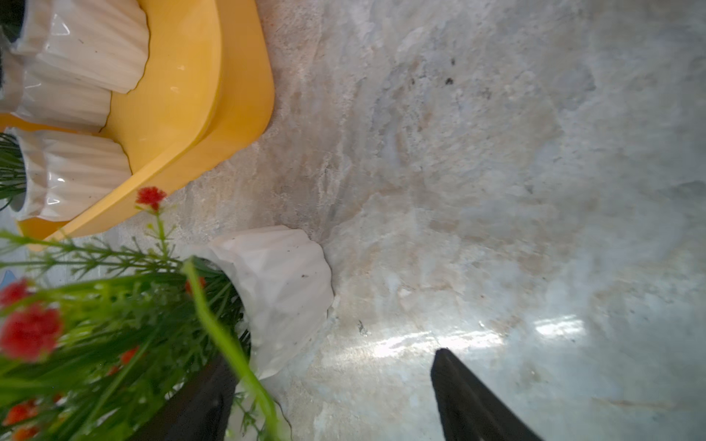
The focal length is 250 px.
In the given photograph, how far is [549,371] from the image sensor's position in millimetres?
155

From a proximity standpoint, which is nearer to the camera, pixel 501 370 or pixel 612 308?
pixel 612 308

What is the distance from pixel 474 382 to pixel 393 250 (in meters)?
0.116

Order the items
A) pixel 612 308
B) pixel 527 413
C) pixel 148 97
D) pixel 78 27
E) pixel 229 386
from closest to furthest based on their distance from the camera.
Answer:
pixel 229 386
pixel 612 308
pixel 527 413
pixel 78 27
pixel 148 97

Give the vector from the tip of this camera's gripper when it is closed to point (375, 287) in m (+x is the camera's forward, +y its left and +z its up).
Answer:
(0.101, -0.029, 0.001)

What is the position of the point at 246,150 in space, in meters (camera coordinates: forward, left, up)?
(0.240, 0.088, 0.063)

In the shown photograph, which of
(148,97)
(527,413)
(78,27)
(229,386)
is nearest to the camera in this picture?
(229,386)

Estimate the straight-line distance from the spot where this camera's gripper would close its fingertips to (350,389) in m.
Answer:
0.147

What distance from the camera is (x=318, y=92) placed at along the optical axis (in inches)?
7.90

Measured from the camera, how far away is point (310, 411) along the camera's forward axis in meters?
0.235

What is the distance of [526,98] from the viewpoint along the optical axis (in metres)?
0.147

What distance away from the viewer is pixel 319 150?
20.6cm

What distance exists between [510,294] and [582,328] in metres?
0.039

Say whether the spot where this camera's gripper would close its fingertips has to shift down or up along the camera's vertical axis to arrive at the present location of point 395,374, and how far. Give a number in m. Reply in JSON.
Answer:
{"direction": "down", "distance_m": 0.064}

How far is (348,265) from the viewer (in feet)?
0.671

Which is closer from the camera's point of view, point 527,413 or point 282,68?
point 527,413

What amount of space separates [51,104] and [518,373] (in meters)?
0.477

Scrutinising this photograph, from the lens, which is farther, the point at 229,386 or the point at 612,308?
the point at 612,308

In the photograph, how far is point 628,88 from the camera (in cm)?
12.9

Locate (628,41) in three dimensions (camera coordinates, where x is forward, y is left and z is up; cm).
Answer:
(12.8, -15.0, 8.6)

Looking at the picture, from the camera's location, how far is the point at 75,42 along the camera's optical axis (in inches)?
8.56

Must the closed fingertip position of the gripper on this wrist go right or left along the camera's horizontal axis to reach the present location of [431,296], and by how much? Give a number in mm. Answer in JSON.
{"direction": "right", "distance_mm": 67}

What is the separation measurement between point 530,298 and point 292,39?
0.250m

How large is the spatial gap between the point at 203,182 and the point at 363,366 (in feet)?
0.779

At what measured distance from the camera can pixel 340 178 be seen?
0.657 feet

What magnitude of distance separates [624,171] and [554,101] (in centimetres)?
4.9

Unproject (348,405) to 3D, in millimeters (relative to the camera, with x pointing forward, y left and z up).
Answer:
(217, -9, -151)
